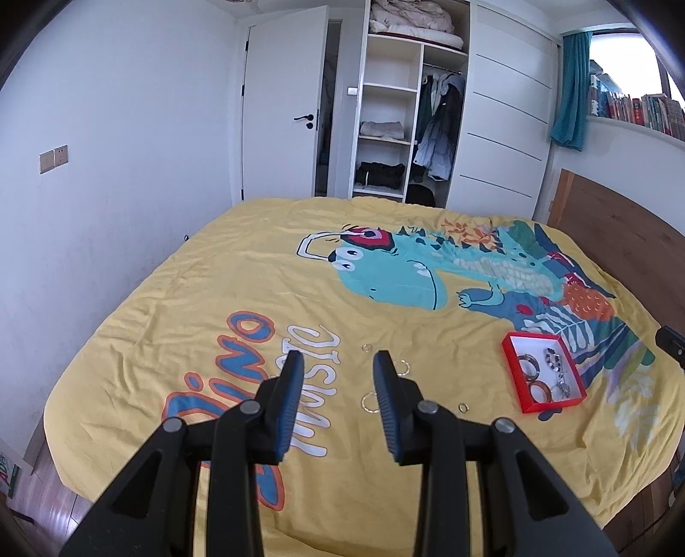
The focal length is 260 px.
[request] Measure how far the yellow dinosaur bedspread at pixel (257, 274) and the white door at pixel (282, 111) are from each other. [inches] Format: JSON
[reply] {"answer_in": 65.6}
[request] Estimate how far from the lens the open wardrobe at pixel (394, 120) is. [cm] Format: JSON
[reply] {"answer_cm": 172.7}
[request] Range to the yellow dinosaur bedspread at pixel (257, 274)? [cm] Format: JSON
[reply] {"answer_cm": 70.8}
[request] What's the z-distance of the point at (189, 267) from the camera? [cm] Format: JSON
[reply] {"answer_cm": 72.8}
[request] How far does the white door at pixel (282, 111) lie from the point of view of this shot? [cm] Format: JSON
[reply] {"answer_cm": 167.8}
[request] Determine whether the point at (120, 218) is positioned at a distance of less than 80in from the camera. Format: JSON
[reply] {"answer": true}
